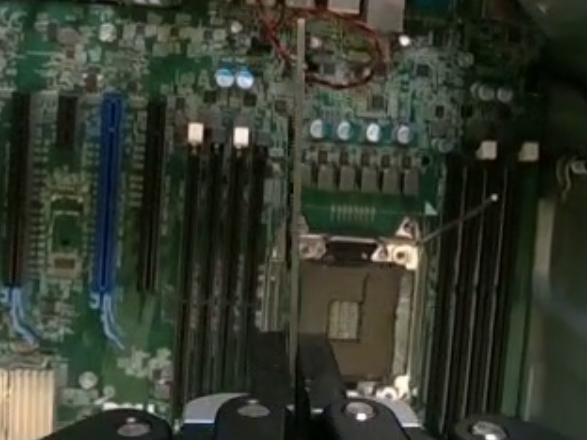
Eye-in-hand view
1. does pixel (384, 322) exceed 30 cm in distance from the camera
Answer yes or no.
yes
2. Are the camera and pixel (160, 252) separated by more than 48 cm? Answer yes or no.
no
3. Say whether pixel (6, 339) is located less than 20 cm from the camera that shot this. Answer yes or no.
no
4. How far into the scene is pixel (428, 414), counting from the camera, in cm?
38.2 cm
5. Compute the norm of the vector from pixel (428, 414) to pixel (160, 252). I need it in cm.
15.4 cm
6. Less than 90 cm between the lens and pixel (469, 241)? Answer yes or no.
yes
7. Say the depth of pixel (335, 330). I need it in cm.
36.7 cm
